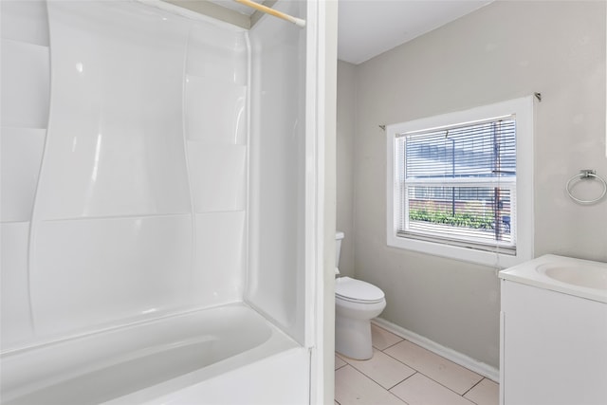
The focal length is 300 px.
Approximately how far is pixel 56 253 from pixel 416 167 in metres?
2.42

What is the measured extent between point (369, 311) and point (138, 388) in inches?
55.2

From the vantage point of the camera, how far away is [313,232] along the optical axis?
3.90ft

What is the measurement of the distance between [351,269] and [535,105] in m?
1.92

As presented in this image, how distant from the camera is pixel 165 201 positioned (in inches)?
58.4

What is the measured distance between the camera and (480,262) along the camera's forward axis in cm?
205

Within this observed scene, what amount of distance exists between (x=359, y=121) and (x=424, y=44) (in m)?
0.82

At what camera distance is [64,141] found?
1.26 meters

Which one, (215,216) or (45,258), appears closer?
(45,258)

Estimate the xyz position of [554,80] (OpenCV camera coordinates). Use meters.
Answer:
(1.42, -0.69, 1.71)

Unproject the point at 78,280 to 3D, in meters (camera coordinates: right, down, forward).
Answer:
(-0.97, 0.33, 1.30)

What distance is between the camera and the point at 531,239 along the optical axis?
181cm

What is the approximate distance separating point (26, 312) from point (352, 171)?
246cm

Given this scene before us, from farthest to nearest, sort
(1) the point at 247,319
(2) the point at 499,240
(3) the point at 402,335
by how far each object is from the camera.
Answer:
(3) the point at 402,335, (2) the point at 499,240, (1) the point at 247,319

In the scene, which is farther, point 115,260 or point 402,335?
point 402,335

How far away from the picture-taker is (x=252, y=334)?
1.40 m

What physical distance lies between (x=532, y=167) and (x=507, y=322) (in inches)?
37.8

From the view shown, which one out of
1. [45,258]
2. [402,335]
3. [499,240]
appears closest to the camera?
[45,258]

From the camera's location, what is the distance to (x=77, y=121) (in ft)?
4.22

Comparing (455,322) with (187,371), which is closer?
(187,371)

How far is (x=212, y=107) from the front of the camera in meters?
1.58

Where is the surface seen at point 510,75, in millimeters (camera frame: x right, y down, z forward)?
(1295, -794, 1885)

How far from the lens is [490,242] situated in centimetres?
207
